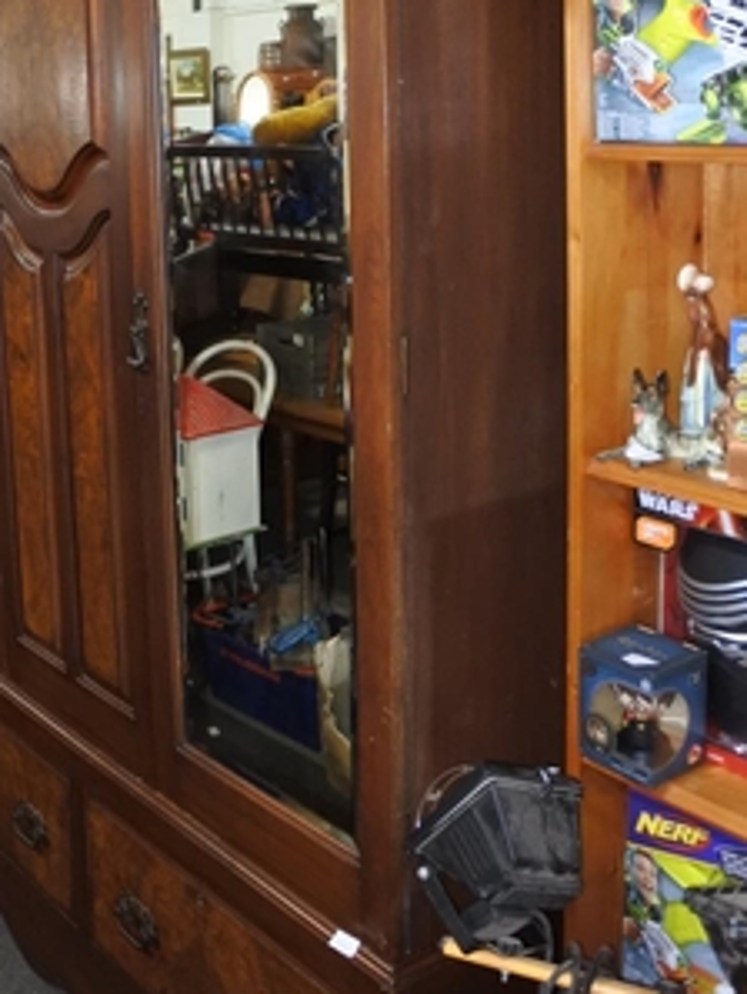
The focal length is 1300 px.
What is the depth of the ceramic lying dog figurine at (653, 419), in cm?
144.1
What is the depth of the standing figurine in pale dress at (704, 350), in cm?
145.8
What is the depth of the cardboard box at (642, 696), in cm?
144.4
